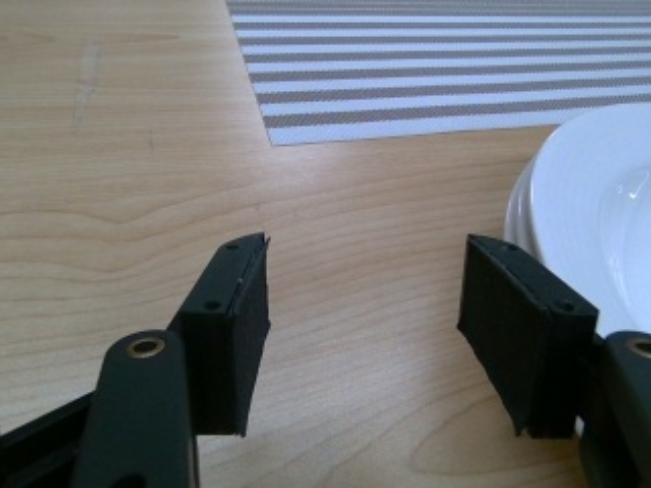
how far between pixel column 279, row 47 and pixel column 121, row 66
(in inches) approx 3.9in
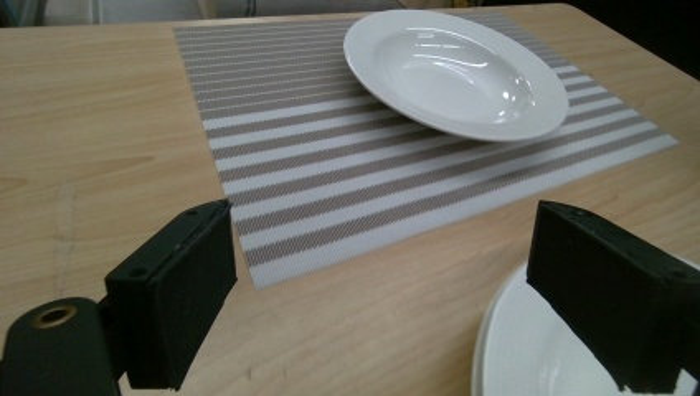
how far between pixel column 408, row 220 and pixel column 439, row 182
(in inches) approx 1.9in
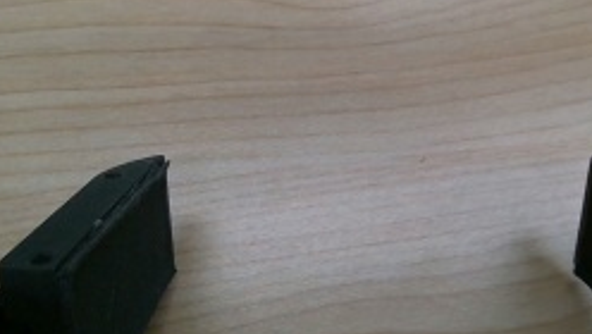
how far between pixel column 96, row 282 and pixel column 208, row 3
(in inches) approx 3.5in
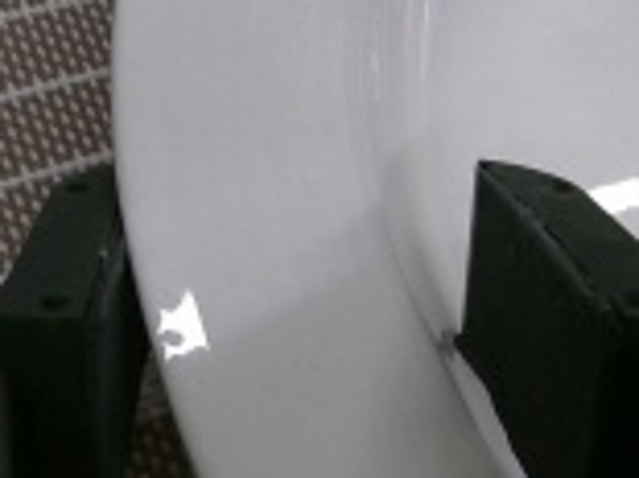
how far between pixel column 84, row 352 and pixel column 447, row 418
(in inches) approx 1.3in
